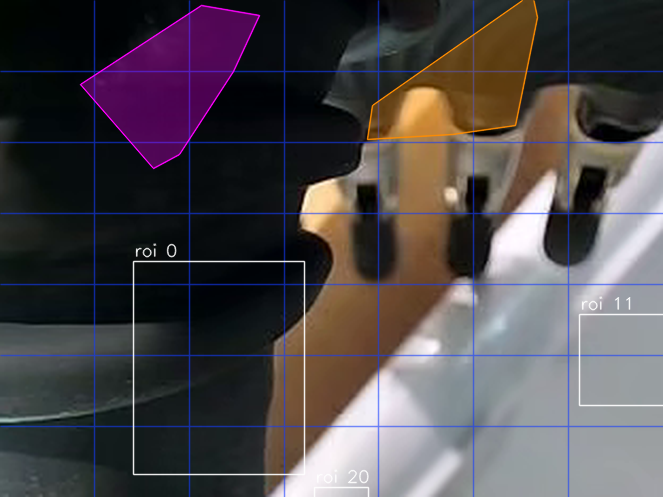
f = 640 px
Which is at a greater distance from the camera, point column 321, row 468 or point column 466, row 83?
Point column 321, row 468.
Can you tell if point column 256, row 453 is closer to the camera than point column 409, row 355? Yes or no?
Yes.
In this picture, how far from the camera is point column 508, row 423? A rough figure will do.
155 mm.
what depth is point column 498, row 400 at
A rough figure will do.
150 mm.
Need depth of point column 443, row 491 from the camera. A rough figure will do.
150 mm.
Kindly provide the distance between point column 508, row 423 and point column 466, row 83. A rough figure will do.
92 mm.
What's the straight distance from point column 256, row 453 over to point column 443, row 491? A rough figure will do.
94 mm.
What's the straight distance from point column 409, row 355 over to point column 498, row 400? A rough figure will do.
24 mm.
